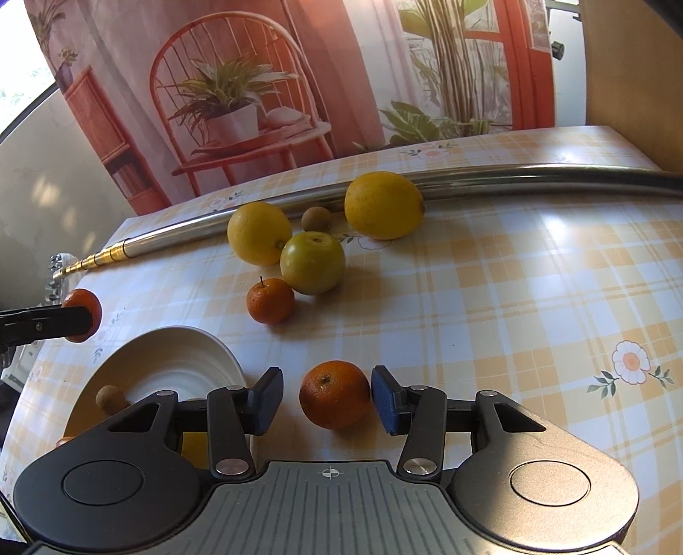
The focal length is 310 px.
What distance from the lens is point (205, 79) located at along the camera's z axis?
0.57 m

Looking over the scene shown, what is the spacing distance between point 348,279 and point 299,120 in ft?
1.81

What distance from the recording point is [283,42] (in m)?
0.49

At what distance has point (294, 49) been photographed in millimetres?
501

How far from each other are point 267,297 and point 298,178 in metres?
0.24

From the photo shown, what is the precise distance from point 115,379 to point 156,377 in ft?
0.15

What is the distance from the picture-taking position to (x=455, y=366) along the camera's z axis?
6.84 inches

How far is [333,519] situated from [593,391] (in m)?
0.17

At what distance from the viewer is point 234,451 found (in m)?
0.06

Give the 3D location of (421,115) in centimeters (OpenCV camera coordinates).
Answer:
(19.5, -38.2, 56.6)

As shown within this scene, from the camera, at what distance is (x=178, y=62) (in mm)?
532

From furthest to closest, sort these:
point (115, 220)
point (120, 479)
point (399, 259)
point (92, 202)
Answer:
1. point (115, 220)
2. point (92, 202)
3. point (399, 259)
4. point (120, 479)

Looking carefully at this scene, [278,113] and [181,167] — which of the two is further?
[181,167]

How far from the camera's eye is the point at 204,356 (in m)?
0.22

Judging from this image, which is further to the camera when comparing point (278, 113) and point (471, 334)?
point (278, 113)

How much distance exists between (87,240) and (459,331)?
4.711 ft

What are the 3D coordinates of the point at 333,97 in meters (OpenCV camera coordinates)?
(0.014, -0.427, 0.582)

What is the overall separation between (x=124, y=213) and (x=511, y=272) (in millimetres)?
1389

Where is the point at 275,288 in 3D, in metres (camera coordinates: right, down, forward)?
(-0.036, -0.008, 0.226)

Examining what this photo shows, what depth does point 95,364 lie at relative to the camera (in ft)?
0.93

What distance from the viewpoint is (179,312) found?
0.946ft

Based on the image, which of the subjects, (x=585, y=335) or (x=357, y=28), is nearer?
(x=585, y=335)

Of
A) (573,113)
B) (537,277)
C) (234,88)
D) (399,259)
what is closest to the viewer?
(537,277)
